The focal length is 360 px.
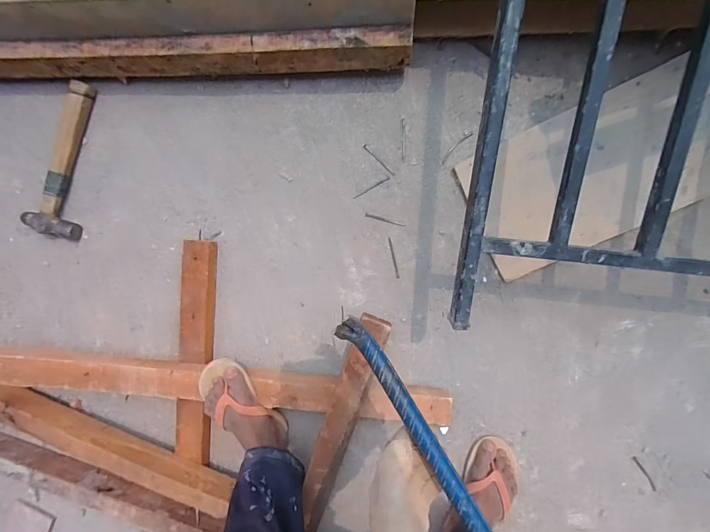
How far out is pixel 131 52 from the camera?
1.997ft

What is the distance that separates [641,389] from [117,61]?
109.6 cm

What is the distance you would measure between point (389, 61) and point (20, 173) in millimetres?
751

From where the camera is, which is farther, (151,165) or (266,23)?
(151,165)

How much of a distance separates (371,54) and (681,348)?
0.748m

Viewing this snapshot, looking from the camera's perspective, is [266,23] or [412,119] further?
[412,119]

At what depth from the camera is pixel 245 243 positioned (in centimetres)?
71.0

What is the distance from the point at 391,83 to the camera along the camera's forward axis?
2.141 feet

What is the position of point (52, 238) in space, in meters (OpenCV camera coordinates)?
(-0.601, -0.054, 0.722)

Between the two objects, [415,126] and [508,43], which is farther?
[415,126]

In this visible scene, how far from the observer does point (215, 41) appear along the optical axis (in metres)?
0.596

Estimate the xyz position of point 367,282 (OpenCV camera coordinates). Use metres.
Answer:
(0.025, 0.032, 0.698)

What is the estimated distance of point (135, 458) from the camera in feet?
2.202

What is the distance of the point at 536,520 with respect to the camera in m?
0.698

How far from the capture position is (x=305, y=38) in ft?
1.905

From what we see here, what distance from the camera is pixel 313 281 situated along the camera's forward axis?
2.323 feet

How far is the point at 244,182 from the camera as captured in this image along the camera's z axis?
2.270 feet

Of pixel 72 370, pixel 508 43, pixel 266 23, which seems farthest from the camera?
pixel 72 370

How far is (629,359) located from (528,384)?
185 millimetres

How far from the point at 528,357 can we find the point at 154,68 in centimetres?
85.4

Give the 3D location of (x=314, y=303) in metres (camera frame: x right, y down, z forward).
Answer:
(-0.079, 0.074, 0.710)

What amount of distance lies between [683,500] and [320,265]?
81.3 cm

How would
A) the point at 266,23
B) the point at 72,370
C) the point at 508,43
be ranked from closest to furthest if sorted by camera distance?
the point at 508,43, the point at 266,23, the point at 72,370
